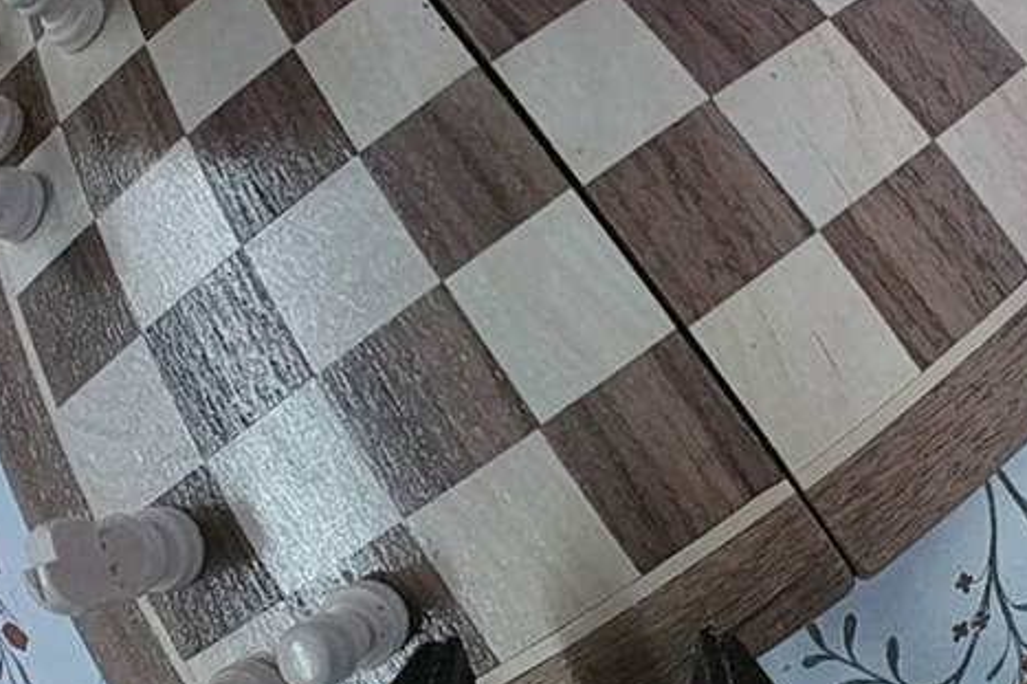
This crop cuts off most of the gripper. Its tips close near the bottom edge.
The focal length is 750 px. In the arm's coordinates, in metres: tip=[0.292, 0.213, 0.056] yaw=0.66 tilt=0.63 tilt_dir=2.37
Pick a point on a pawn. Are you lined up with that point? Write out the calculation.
Pawn: at (71, 12)
Where the gripper would land if lowered straight down: (591, 624)
Offset right in the image: about -0.119 m
Offset up in the image: about 0.129 m
Image right, in the arm's axes = (cos(yaw), sin(yaw)) = (cos(0.66), sin(0.66)) = (0.790, 0.613)
Image up, in the arm's axes = (-sin(yaw), cos(yaw)) = (-0.613, 0.790)
Move = offset right * image right + offset up * image up = -0.119 * (0.790, 0.613) + 0.129 * (-0.613, 0.790) = (-0.173, 0.029) m
Goal = tip + move = (0.292, 0.213) + (-0.173, 0.029) = (0.119, 0.242) m
Distance to move = sqrt((-0.173)^2 + 0.029^2) = 0.175 m
Lined up (within 0.02 m)? 0.175 >= 0.02, so no
